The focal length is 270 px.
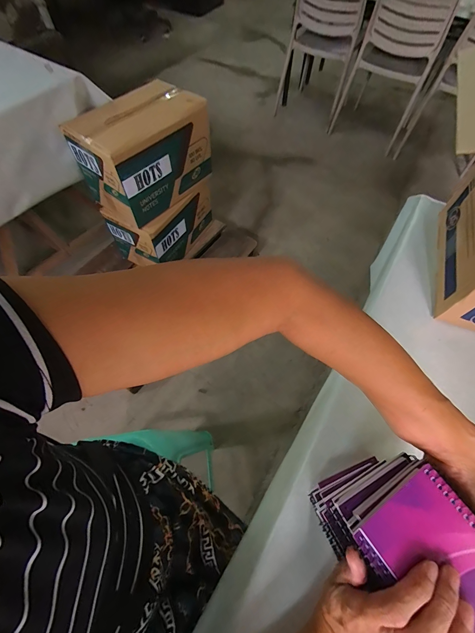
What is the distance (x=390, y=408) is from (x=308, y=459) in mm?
167

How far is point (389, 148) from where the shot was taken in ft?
7.090

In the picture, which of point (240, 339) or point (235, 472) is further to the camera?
point (235, 472)

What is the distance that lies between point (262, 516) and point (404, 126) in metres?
2.671

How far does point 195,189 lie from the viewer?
4.179ft

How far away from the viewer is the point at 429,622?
183 millimetres

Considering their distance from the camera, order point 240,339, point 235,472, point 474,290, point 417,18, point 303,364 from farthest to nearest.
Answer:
point 417,18
point 303,364
point 235,472
point 474,290
point 240,339

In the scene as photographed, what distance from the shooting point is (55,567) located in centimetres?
17.7

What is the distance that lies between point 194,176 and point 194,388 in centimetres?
93.8

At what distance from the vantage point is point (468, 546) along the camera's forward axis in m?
0.211

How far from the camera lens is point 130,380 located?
6.43 inches

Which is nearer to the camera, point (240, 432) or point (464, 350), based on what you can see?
point (464, 350)

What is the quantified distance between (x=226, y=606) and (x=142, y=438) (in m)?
0.382

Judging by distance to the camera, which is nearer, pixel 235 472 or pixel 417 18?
pixel 235 472

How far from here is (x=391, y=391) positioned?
24.0 cm

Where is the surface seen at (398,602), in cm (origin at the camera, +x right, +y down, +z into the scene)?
(11.3, 20.1, 19.3)

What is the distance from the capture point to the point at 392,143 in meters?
2.135

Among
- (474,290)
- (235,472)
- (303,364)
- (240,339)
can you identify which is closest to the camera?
(240,339)

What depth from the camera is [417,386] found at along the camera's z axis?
0.235 meters

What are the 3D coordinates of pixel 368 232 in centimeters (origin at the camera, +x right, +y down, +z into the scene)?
(86.8, -55.2, 181.6)

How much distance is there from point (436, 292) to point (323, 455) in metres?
0.344

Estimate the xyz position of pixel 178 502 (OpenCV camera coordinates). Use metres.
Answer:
(-0.094, 0.297, 0.438)

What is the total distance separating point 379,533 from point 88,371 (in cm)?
24.8
